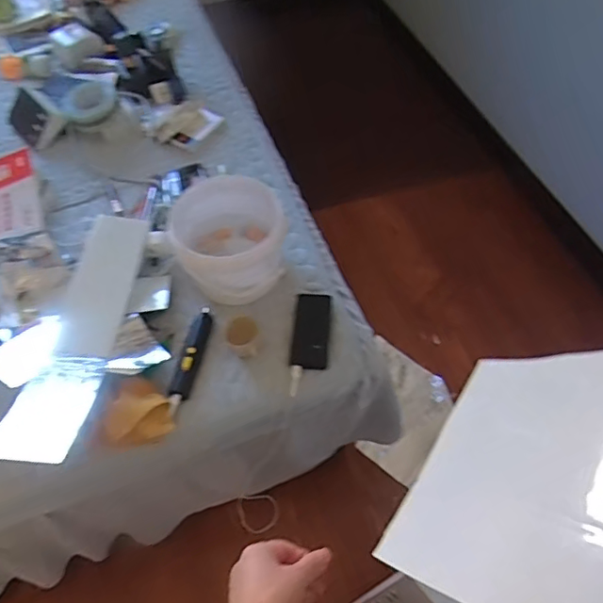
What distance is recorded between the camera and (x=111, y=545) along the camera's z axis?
111.4 cm

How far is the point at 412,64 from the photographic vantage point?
1917 millimetres

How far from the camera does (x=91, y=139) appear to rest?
1225 mm

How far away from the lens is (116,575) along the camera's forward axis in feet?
3.637

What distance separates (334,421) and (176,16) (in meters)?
1.205

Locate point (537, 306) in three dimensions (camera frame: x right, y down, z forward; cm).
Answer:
(71.3, 1.6, 163.5)

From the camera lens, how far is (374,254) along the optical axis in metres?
1.594

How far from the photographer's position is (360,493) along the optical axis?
1.204 m

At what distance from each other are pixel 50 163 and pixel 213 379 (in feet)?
2.168

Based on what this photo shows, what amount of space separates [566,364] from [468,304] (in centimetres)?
111.3

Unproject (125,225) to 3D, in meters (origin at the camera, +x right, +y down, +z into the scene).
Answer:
(-0.332, -0.143, 1.022)

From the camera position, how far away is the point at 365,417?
1.024 metres

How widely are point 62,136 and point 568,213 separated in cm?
142.5

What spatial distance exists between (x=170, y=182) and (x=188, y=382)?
48.4 centimetres

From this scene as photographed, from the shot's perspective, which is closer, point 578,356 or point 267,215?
point 578,356

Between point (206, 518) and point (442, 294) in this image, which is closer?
point (206, 518)

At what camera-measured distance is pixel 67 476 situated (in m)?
0.899

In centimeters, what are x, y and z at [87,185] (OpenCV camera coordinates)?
(-46.4, -25.2, 117.1)

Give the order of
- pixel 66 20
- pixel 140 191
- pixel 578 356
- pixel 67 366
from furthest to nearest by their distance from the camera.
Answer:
pixel 66 20 > pixel 140 191 > pixel 67 366 > pixel 578 356

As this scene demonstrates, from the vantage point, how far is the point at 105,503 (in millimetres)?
938

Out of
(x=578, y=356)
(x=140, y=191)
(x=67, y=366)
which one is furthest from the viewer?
(x=140, y=191)

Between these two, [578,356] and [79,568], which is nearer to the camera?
[578,356]

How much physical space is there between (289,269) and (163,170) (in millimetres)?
407
